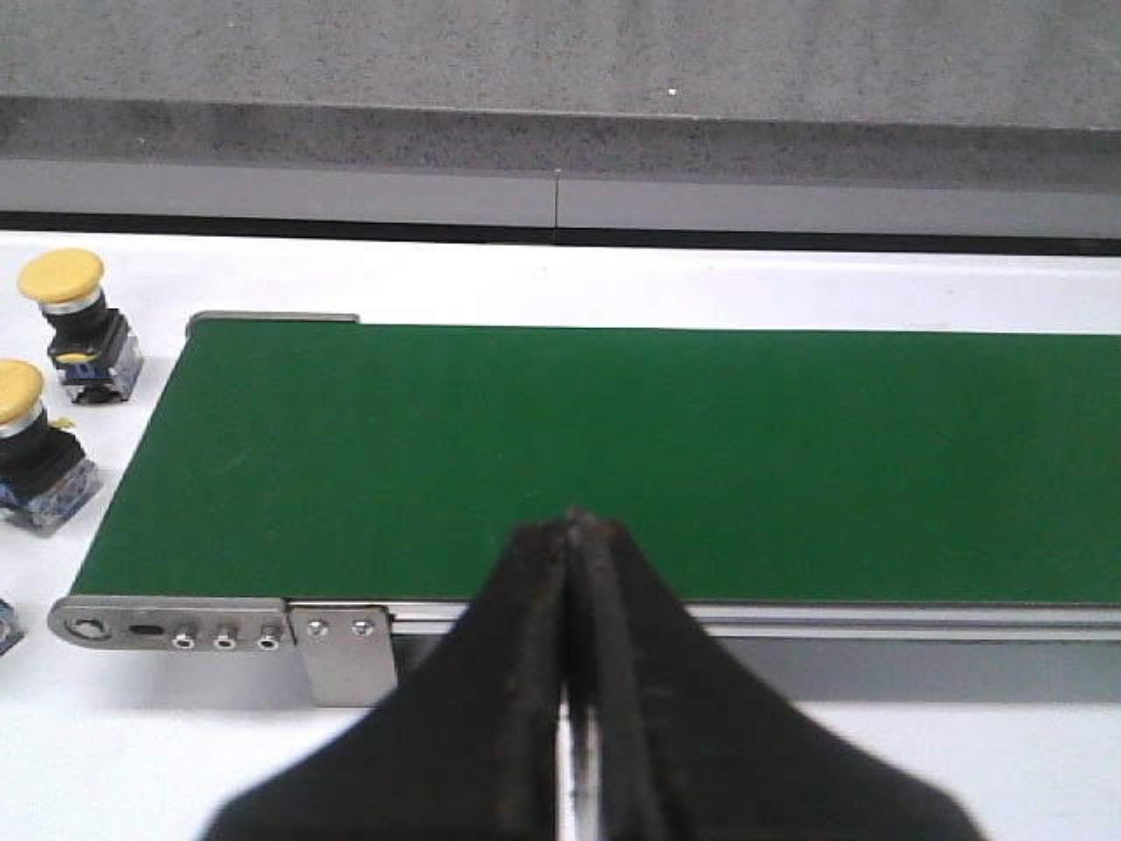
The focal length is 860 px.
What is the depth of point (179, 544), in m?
0.31
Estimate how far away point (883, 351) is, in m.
0.40
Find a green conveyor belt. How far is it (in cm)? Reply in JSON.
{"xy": [317, 459], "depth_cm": 34.5}
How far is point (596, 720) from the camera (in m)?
0.09
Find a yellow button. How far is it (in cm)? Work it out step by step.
Position in the image: (63, 275)
Edge pixels: (20, 276), (100, 276)
Size in the image = 100 - 20 = 80 px
True size: about 3.7 cm
Depth = focal length * true size / size in the image = 860 * 3.7 / 80 = 39.8 cm
